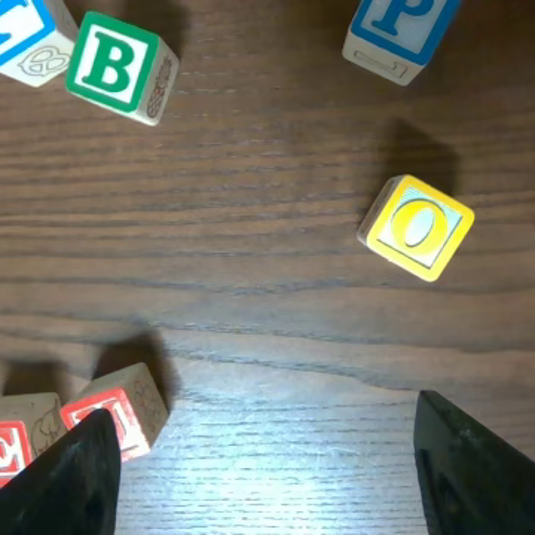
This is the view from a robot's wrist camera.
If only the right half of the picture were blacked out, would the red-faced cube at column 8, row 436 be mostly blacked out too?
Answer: no
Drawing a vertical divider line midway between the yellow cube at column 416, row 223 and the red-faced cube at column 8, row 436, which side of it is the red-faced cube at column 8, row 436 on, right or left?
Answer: left
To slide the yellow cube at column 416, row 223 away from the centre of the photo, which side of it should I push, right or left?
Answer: left
